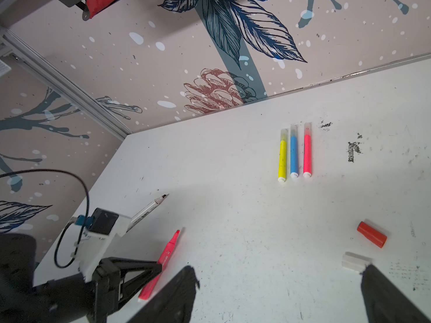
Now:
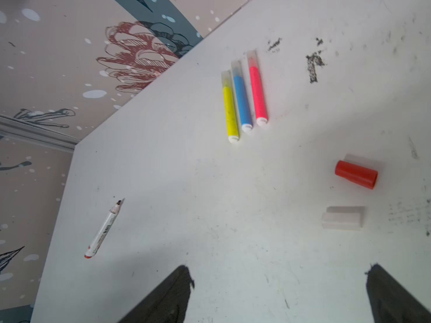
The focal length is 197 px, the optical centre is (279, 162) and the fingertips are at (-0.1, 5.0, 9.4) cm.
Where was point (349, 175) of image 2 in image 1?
[367, 233]
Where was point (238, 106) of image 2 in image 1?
[290, 157]
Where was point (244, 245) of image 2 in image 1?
[274, 262]
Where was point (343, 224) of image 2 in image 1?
[356, 266]
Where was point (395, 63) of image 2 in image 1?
[409, 170]
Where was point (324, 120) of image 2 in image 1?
[354, 190]
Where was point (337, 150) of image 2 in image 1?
[360, 213]
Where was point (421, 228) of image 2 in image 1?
[410, 284]
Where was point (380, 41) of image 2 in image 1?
[401, 152]
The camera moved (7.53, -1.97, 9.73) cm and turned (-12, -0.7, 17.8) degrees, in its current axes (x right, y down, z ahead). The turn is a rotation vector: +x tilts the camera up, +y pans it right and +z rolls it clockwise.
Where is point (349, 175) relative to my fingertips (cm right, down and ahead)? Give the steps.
In image 1: (367, 233)
Lens distortion: small
With the camera's turn undone = (367, 233) rotated by (12, 0.7, -17.8) degrees = (377, 161)
Disparity in x = 377 - 349 = 28 px
Pixels from centre = 377 - 279 = 98 px
Depth = (focal length * move right - pixels from centre * move ahead) / disparity = (197 * 7.53 - 98 * 9.73) / 28 = (1483.41 - 953.54) / 28 = 529.87 / 28 = 18.9 cm
Right of the camera = (x - centre x) * depth / focal length = (349 - 279) * 18.9 / 197 = 6.7 cm
Down from the camera = (y - centre y) * depth / focal length = (175 - 162) * 18.9 / 197 = 1.2 cm
Offset = (right, down, depth) - fingertips = (6.7, 1.2, 18.9) - (-0.1, 5.0, 9.4) = (6.8, -3.8, 9.5) cm
Between the fingers? no
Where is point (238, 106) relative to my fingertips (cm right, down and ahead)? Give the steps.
In image 1: (290, 157)
Lens distortion: small
With the camera's turn undone = (290, 157) rotated by (12, 0.7, -17.8) degrees = (284, 112)
Disparity in x = 284 - 238 = 46 px
Pixels from centre = 284 - 279 = 5 px
Depth = (focal length * move right - pixels from centre * move ahead) / disparity = (197 * 7.53 - 5 * 9.73) / 46 = (1483.41 - 48.65) / 46 = 1434.76 / 46 = 31.2 cm
Right of the camera ~ -6.4 cm
Down from the camera ~ -8.3 cm
Offset = (right, down, depth) - fingertips = (-6.4, -8.3, 31.2) - (-0.1, 5.0, 9.4) = (-6.3, -13.3, 21.8) cm
Between the fingers? no
